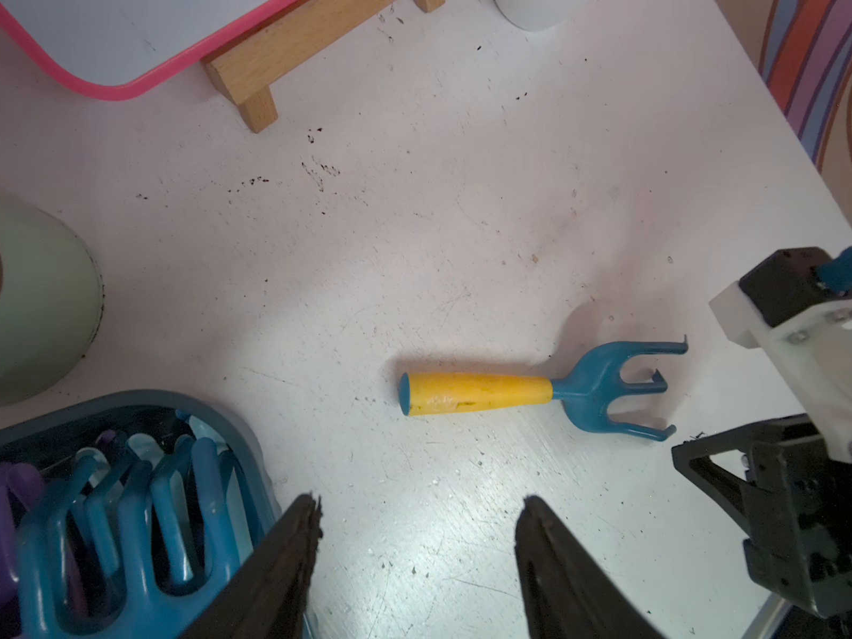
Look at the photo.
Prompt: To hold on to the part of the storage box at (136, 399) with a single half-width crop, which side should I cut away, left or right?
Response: right

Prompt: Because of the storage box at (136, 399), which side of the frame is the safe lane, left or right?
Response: right

